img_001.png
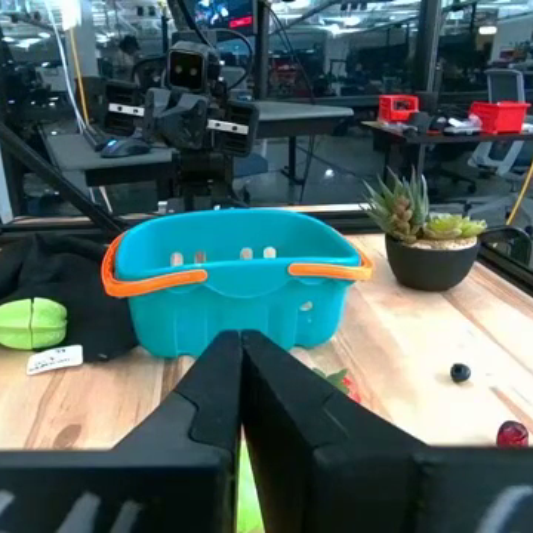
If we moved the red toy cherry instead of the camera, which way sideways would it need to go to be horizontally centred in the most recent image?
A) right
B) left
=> B
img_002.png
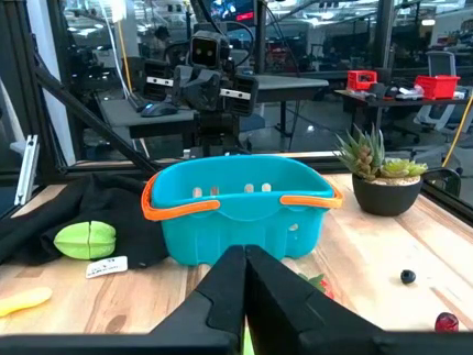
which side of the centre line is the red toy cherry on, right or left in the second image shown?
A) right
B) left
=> A
